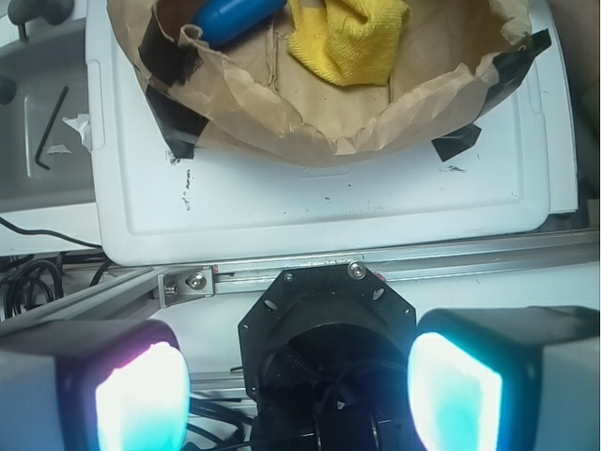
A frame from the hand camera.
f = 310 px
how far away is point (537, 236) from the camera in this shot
0.279m
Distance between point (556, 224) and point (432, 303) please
0.144m
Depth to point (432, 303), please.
0.289m
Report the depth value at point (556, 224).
0.278m
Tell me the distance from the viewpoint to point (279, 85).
0.272m
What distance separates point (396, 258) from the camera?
0.285m
